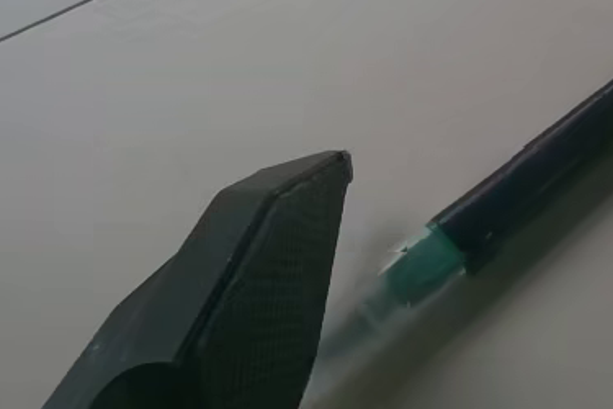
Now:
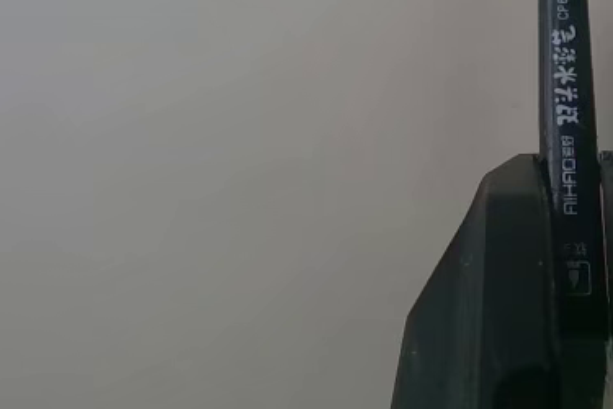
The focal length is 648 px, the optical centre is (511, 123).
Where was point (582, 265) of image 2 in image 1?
moved
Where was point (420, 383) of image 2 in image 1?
on the gripper
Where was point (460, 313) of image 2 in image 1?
on the gripper
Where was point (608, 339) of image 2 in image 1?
on the gripper
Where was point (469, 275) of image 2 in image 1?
on the gripper
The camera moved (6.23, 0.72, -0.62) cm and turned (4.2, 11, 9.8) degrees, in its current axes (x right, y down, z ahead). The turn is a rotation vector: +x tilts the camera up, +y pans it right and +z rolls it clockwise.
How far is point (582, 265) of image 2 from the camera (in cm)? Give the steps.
In image 1: it moved, so can't triangulate
Depth ~ 8.6 cm
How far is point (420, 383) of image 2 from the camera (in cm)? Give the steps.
In image 1: it moves with the camera, so can't triangulate
Depth ~ 6.2 cm
